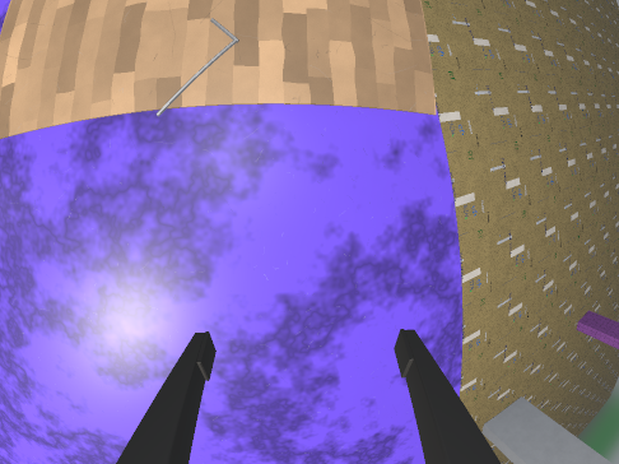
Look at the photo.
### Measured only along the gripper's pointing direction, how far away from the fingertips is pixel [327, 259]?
The axial distance from the jaws to pixel [327, 259] is 4.0 inches.

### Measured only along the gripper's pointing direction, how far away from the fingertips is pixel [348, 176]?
The axial distance from the jaws to pixel [348, 176] is 5.0 inches.

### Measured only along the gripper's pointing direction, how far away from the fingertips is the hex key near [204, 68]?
The axial distance from the jaws to the hex key near [204, 68] is 5.3 inches.

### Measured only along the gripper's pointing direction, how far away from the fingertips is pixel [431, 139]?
The axial distance from the jaws to pixel [431, 139] is 6.1 inches.

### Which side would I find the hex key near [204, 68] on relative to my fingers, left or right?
Relative to the gripper, the hex key near [204, 68] is on the left.

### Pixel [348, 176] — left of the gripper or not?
No.

